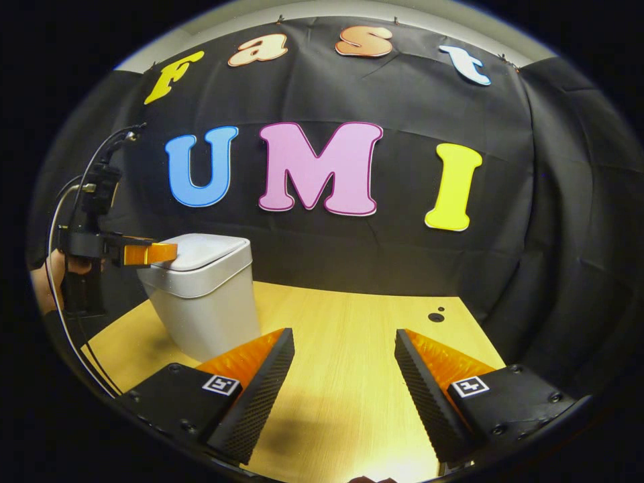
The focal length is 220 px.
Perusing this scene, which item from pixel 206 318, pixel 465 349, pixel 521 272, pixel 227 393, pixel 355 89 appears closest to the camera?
pixel 227 393

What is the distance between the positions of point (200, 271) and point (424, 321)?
1.934ft

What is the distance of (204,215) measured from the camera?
63.9cm

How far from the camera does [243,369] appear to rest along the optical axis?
8.4 centimetres

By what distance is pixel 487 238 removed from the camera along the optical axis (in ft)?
1.79

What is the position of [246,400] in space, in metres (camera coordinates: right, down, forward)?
(-0.033, 0.072, 0.059)

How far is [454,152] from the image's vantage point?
18.36 inches

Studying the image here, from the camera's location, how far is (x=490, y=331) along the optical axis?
61.2 centimetres

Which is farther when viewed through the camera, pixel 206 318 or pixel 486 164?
pixel 486 164

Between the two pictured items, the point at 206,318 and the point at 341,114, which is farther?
the point at 341,114

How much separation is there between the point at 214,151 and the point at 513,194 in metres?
0.97

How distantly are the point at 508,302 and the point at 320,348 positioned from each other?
735mm

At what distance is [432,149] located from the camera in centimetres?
47.7

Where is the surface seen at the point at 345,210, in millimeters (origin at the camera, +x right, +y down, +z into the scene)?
(63, -94, 570)

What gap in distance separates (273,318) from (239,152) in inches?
21.83

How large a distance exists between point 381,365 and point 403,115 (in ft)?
2.36

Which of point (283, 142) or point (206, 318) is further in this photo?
point (283, 142)

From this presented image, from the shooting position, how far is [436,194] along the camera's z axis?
0.52 metres

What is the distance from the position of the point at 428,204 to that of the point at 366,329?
42.5 cm

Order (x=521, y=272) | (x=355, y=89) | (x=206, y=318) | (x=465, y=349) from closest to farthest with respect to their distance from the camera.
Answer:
(x=206, y=318) → (x=465, y=349) → (x=355, y=89) → (x=521, y=272)

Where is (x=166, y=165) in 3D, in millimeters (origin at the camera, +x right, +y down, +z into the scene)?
(-574, -318, 578)

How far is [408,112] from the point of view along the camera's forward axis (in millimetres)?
452

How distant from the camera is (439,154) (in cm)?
47.7
